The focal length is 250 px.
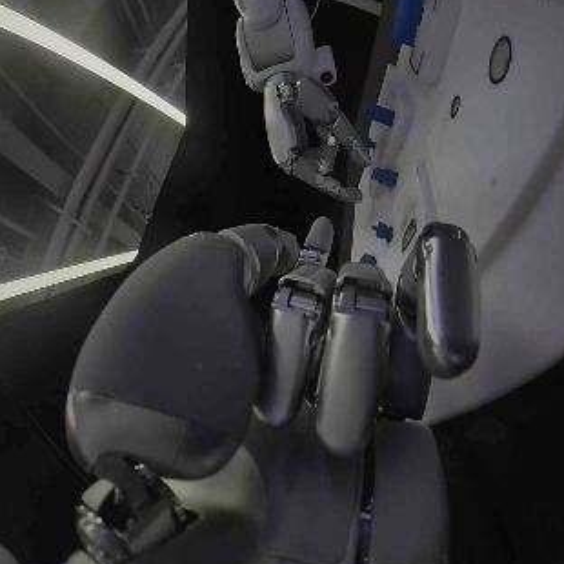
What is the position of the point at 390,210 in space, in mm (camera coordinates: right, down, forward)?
(130, -64, 279)

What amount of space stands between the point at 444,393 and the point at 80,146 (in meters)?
3.38

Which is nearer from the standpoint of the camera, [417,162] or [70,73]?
[417,162]

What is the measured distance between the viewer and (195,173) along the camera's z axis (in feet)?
5.22

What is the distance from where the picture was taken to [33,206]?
1.62m

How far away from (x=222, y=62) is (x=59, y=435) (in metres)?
1.64

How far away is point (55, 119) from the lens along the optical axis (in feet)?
5.22

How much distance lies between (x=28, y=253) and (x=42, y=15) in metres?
1.93

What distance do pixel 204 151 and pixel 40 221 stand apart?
2.02 m

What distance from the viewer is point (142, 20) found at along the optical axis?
1947 millimetres

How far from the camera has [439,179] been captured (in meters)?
0.16

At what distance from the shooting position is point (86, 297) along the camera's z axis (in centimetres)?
103.4

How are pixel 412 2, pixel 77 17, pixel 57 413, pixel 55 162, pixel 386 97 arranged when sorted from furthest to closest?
pixel 55 162
pixel 77 17
pixel 57 413
pixel 386 97
pixel 412 2

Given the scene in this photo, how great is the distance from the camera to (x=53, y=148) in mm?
1695

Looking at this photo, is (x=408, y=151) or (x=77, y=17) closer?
(x=408, y=151)

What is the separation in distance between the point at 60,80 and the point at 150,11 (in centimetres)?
131.5

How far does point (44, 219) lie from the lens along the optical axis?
181.0 centimetres

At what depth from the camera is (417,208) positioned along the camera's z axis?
188mm

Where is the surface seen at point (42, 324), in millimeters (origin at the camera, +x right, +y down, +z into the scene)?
(-967, 183, 710)

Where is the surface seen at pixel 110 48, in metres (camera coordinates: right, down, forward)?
(-1.861, -2.092, 1.795)

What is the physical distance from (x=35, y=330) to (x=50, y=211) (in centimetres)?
209.0

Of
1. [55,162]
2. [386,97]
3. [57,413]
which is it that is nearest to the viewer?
[386,97]

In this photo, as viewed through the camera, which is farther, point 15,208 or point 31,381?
point 15,208
